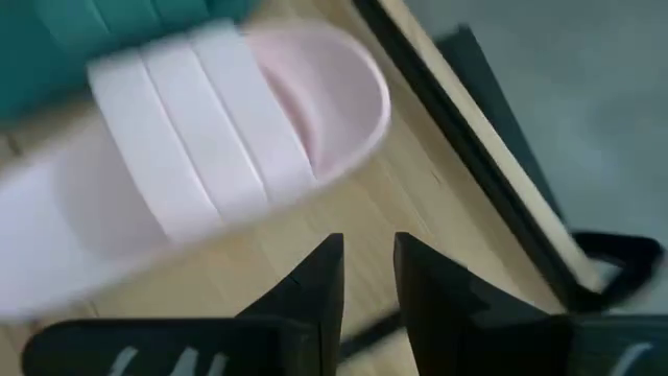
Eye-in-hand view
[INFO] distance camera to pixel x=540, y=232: 32.8 cm.
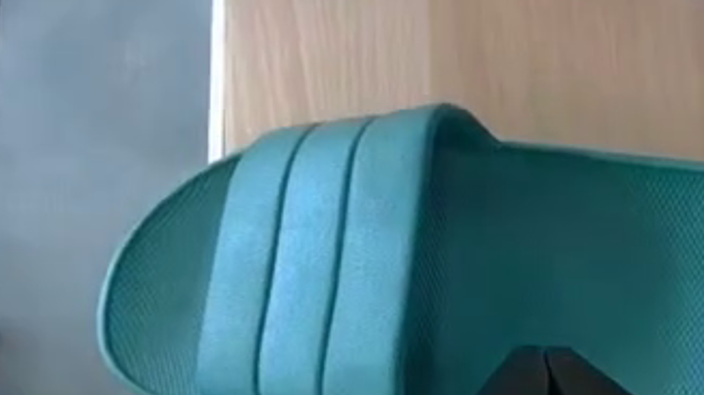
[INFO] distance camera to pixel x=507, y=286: 20.2 cm.
